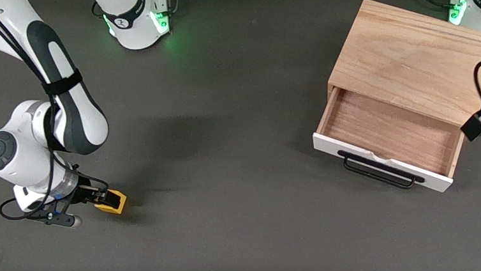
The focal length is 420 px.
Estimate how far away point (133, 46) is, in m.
1.248
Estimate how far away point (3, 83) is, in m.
1.248
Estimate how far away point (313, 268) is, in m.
1.021
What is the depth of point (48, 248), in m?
1.061
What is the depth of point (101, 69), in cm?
124.9
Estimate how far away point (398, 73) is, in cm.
95.8
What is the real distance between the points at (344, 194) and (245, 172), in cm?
27.0
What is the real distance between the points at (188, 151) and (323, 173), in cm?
37.5
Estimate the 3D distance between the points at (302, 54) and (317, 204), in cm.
45.5
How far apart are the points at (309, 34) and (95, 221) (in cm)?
79.3
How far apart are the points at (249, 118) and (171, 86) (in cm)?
25.9
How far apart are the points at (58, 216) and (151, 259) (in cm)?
24.9
